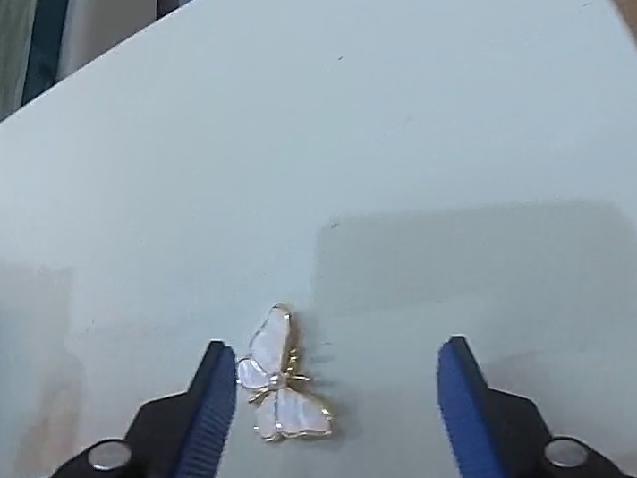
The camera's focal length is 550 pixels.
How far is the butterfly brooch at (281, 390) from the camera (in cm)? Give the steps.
Actual span ≈ 3.6 cm
Opposite edges: (257, 329), (301, 439)
Span in pixels = sqrt((301 - 257)^2 + (439 - 329)^2) = 118 px
Depth = focal length * actual span / span in pixels = 550 * 3.6 / 118 = 16.8 cm
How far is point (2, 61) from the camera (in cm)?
47.2
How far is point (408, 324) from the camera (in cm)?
15.1
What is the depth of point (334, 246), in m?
0.17
